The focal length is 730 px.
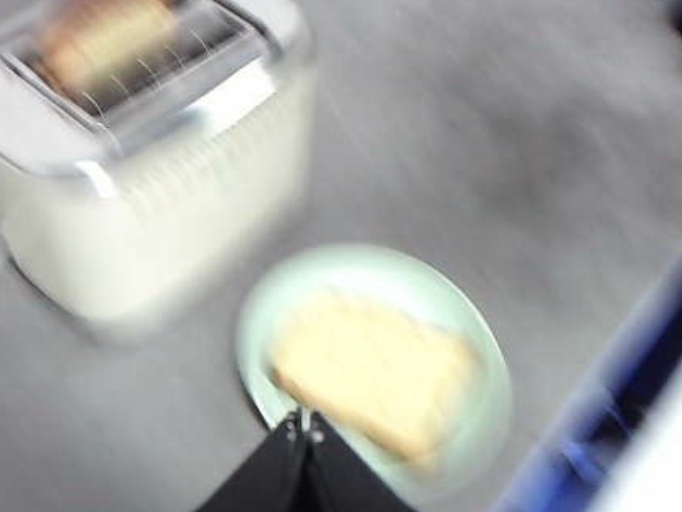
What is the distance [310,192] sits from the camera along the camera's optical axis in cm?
69.3

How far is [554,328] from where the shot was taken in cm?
62.7

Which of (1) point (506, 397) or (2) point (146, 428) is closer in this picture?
(2) point (146, 428)

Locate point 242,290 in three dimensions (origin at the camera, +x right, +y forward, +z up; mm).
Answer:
(-83, 615, -29)

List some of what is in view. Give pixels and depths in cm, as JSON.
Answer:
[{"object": "bread", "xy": [375, 371], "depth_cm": 56.7}]

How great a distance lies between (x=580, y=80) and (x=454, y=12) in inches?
6.67

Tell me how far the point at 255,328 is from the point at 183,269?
0.073 m

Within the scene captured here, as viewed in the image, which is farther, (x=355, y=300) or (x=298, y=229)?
(x=298, y=229)

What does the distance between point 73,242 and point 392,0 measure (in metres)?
0.558

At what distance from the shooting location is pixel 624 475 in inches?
21.45

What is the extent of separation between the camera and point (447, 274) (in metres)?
0.650

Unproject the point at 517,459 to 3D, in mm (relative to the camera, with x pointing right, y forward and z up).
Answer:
(131, 548, -151)

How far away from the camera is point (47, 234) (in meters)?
0.482

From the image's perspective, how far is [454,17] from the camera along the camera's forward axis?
2.904 feet

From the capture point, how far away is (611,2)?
3.061 ft

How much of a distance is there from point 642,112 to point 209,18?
49.8 cm

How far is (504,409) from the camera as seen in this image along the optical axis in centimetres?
57.3

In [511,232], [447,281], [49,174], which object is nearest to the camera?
[49,174]
